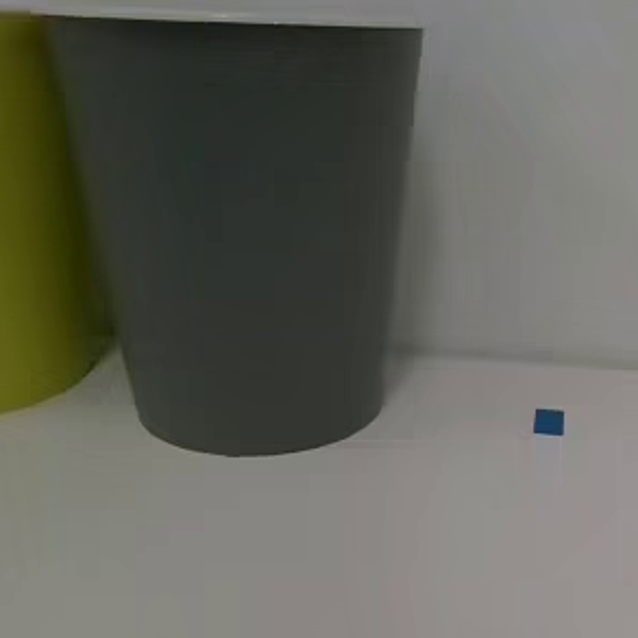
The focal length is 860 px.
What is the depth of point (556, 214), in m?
0.598
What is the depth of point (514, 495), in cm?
46.5
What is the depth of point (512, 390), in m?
0.596
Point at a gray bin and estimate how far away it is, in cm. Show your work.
Location: (247, 225)
Edges: (220, 451), (236, 25)
Size in pixels = sqrt((236 - 220)^2 + (451 - 25)^2) = 426 px
Real size ≈ 22.4 cm
Depth = focal length * real size / size in pixels = 860 * 22.4 / 426 = 45.2 cm
